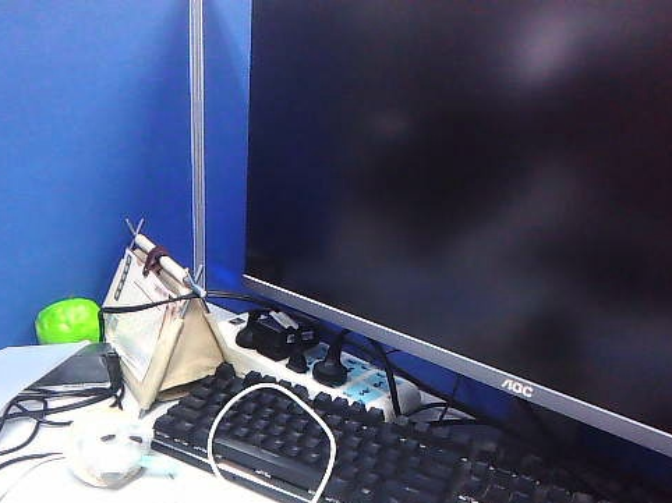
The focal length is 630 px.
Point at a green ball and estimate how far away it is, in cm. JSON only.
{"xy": [64, 321], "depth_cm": 74.3}
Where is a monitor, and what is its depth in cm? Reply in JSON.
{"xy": [473, 170], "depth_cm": 47.3}
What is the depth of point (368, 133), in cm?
52.4
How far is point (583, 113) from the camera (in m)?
0.411
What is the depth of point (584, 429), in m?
0.588
